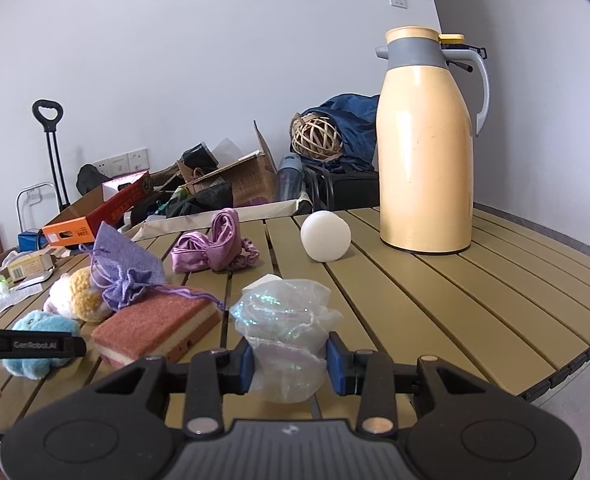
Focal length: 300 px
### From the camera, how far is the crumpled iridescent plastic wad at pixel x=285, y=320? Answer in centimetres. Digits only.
12.1

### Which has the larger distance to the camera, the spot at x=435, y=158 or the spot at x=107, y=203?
spot at x=107, y=203

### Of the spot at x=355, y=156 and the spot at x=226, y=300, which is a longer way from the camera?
spot at x=355, y=156

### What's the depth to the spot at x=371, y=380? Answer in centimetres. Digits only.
7.4

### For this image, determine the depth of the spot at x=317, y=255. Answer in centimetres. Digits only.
37.1

